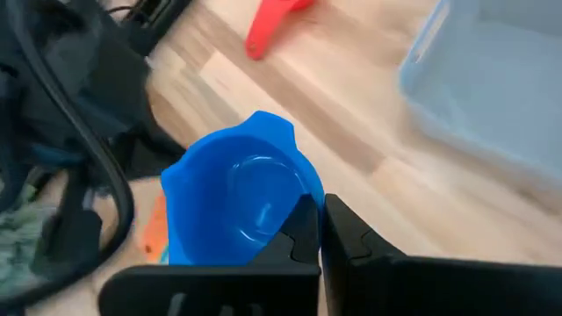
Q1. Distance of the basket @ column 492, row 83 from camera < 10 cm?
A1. No.

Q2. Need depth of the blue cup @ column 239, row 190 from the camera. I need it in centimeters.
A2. 13.4 cm or so.

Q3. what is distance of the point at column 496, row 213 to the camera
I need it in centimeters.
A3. That's 24.4 cm.

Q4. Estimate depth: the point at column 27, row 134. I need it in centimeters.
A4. 15.9 cm, roughly.

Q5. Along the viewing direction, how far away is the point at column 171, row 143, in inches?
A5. Roughly 9.1 in from the viewpoint.

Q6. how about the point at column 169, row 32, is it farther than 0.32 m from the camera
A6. Yes.

